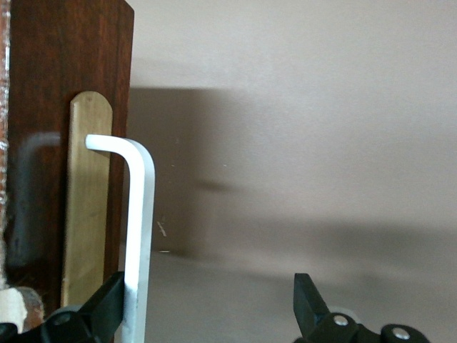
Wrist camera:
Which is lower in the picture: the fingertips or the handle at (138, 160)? In the picture, the fingertips appear lower than the handle at (138, 160).
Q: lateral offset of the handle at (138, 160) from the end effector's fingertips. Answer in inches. Best guess: 1.3 in to the left.
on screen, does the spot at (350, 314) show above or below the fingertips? In the 2D image, the spot at (350, 314) is below the fingertips.
